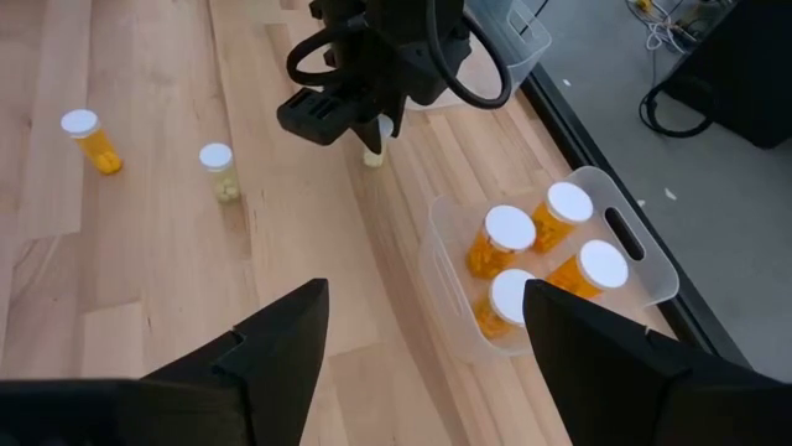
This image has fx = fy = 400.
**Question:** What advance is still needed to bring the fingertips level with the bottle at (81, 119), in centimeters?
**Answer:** 25 centimeters

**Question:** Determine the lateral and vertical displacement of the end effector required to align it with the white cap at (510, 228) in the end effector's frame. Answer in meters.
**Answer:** Right: 0.09 meters, down: 0.07 meters

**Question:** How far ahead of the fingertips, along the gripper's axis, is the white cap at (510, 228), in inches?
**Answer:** 9 inches

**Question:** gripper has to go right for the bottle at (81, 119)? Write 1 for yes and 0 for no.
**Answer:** 0

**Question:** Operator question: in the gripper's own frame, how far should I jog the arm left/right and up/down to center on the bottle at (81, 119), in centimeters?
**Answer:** Left: 28 centimeters, up: 2 centimeters

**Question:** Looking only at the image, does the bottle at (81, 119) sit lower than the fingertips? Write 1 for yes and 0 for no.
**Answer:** 0

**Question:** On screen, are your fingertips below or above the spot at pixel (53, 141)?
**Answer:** Below

